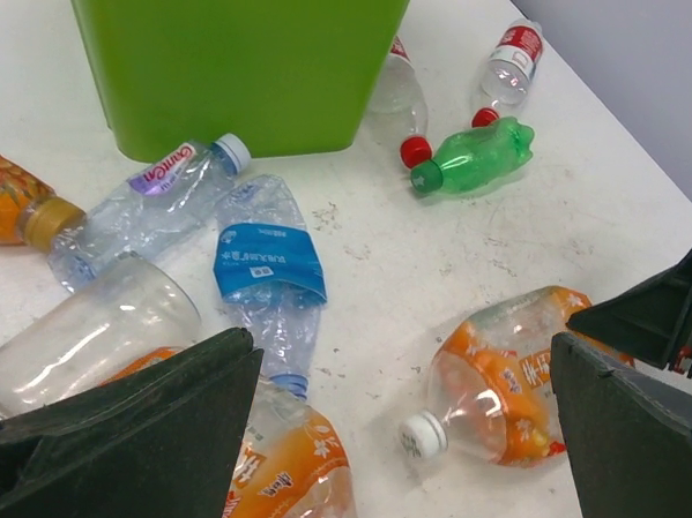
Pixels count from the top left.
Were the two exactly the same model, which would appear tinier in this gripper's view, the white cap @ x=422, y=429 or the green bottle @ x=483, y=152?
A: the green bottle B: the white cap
A
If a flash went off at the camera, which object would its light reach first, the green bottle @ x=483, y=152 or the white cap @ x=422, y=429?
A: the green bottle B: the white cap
B
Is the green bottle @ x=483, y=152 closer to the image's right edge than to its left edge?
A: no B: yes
B
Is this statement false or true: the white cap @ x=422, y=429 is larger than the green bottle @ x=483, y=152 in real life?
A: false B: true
A
